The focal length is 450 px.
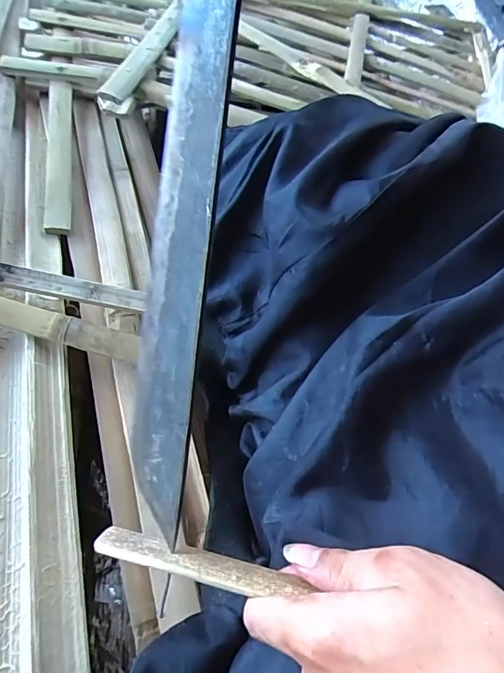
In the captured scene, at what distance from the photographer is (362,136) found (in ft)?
1.103

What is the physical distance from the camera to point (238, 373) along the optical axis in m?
0.369

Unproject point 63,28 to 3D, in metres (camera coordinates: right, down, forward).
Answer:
(-0.231, -0.377, 0.552)

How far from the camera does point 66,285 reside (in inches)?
13.94

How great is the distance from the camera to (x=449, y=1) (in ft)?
2.874

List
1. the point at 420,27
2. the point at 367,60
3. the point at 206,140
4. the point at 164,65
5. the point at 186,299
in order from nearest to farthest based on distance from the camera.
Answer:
the point at 206,140, the point at 186,299, the point at 164,65, the point at 367,60, the point at 420,27

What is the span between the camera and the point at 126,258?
425 mm

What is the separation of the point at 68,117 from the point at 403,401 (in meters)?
0.455

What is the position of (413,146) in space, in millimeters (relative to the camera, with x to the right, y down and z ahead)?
(120, -141, 335)

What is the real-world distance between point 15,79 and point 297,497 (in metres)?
0.529

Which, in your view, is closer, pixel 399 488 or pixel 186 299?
pixel 186 299

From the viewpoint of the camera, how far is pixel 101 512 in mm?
369

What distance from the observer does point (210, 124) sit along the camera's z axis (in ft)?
0.545

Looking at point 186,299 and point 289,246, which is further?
point 289,246

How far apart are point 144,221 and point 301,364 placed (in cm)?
23.1

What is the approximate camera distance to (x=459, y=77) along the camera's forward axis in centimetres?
67.9

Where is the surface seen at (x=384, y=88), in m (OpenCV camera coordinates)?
(0.182, -0.342, 0.622)

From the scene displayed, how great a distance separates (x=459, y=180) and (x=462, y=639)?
0.265 metres

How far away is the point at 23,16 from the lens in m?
0.555

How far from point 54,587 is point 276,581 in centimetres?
13.4

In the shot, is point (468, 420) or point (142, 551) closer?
point (142, 551)

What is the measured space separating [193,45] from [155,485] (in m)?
0.195

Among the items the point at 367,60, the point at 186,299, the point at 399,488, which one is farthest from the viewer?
the point at 367,60
